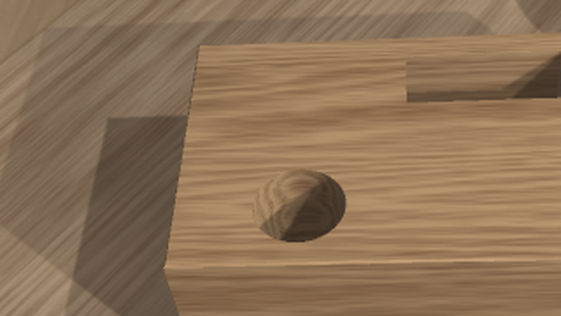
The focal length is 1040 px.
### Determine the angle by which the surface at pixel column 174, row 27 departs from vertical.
~90 degrees

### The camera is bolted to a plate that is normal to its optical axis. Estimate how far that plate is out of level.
~43 degrees

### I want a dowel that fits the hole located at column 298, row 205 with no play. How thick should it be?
~0.9 inches

